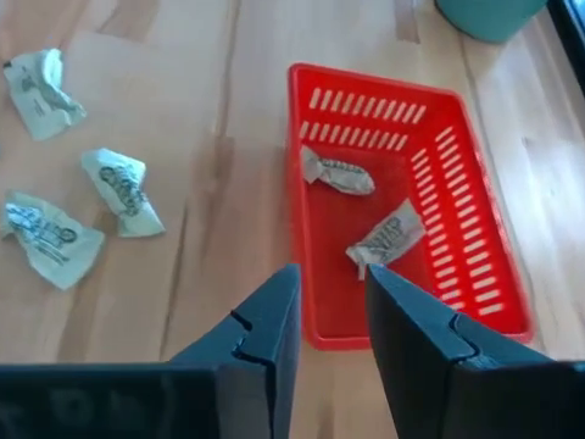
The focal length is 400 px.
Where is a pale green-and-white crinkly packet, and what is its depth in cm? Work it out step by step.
Location: (60, 243)
Opposite edges: (1, 215), (90, 266)
Apparent size = √((90 − 1)² + (266 − 215)²) = 103 px
True size ≈ 4.6 cm
Depth = focal length × true size ÷ apparent size = 400 × 4.6 ÷ 103 = 17.9 cm
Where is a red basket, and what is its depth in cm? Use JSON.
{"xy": [380, 123], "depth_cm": 25.6}
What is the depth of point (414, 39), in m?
0.358
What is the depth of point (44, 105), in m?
0.221
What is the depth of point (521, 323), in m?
0.186
